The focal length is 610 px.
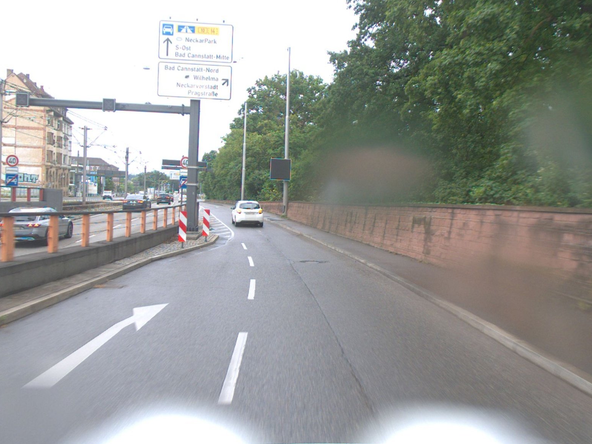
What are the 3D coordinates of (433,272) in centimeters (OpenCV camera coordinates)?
(367, 129, 1636)

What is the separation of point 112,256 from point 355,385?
34.9 feet

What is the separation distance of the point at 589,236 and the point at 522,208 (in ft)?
13.8

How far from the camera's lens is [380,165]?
2616cm

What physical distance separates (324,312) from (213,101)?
17.0m

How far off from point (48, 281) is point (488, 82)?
12352 mm

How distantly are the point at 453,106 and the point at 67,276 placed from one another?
41.9 ft

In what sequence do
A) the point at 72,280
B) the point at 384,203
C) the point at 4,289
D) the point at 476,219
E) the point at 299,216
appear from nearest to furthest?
the point at 4,289 → the point at 72,280 → the point at 476,219 → the point at 384,203 → the point at 299,216

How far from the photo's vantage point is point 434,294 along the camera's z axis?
12397 mm

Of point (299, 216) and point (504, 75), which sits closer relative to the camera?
point (504, 75)

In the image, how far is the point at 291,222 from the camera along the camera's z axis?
3968cm

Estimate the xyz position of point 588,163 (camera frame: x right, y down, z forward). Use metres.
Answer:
(6.09, -1.16, 12.69)

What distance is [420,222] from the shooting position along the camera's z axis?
1868cm

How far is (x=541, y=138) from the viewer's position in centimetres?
1546

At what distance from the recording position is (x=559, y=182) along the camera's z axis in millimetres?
12838

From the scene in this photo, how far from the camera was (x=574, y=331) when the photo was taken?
873cm

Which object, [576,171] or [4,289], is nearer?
[4,289]

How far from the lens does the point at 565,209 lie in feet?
39.8

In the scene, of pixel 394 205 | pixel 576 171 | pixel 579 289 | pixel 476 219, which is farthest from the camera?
pixel 394 205

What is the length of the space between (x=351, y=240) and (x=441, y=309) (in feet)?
54.5

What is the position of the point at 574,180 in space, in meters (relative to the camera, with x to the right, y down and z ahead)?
(5.74, -0.82, 12.58)

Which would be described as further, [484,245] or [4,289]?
[484,245]

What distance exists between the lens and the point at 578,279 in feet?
33.1
